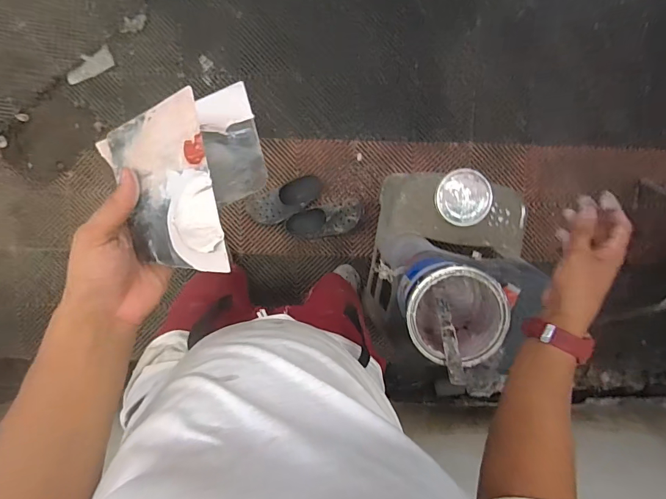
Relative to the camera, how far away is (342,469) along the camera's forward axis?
0.267 metres

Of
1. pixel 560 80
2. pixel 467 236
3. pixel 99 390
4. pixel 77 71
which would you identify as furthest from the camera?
pixel 77 71

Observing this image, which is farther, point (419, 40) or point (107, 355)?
point (419, 40)

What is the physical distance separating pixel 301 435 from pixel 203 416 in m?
0.085

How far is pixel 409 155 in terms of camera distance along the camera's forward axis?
1435 millimetres

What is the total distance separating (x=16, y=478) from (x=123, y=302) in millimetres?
146

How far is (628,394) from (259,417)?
1.704m

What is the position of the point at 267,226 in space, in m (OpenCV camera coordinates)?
(-0.230, -0.083, 1.453)

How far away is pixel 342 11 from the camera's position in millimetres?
1402

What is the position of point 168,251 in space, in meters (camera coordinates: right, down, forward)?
(-0.145, 0.002, 0.365)

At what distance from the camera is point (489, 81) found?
135.7cm

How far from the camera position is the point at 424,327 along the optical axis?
0.828 meters

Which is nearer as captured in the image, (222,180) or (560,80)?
(222,180)

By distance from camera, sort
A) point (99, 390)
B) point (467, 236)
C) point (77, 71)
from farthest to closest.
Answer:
point (77, 71), point (467, 236), point (99, 390)

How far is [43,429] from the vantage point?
32.8 centimetres

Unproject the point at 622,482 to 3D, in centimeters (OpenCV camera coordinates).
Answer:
(87.9, 70.7, 113.5)

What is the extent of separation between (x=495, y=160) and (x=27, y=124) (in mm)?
1629

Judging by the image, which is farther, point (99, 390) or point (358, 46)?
point (358, 46)

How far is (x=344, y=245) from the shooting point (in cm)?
143.7

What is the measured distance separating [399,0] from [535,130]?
2.078 feet

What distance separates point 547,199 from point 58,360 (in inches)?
56.34

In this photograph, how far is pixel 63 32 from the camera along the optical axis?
144.2 cm

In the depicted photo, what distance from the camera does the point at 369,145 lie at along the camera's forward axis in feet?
4.689
